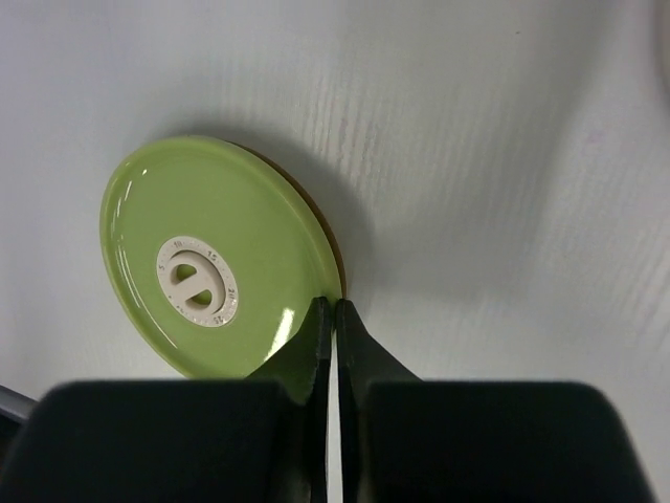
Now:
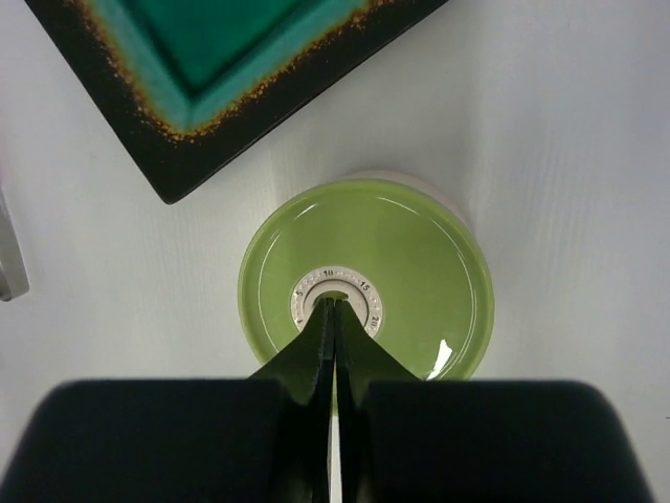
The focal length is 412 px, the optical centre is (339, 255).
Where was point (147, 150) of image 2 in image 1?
out of view
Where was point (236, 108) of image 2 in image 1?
out of view
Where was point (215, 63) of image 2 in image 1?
out of view
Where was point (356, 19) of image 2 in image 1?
out of view
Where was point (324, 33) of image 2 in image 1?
out of view
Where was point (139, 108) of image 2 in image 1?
out of view
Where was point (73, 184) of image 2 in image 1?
out of view
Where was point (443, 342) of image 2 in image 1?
moved
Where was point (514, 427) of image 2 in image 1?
on the gripper
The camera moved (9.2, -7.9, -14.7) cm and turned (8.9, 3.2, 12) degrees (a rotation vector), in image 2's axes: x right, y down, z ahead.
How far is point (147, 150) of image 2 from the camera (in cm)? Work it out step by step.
In image 1: out of view, so can't triangulate
Depth by eye ≈ 23.3 cm
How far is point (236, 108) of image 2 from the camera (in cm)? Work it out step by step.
In image 1: out of view, so can't triangulate
Depth by eye ≈ 22.2 cm
